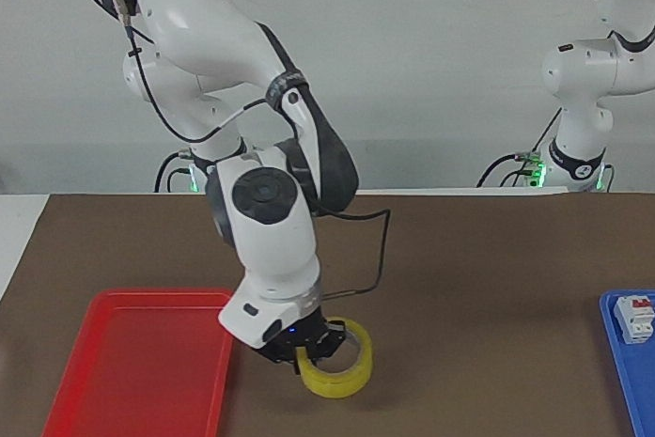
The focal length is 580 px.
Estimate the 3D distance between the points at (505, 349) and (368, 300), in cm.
26.6
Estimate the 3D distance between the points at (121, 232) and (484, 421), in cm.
81.1
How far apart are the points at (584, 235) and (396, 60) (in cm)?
84.7
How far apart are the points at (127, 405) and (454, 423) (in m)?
0.54
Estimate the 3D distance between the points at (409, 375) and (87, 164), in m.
1.53
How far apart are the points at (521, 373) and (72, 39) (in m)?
1.50
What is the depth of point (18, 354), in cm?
99.1
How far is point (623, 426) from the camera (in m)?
0.94
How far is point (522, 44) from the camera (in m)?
1.65
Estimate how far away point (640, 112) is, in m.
1.85
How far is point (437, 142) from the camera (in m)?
1.93
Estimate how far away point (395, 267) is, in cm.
113.1
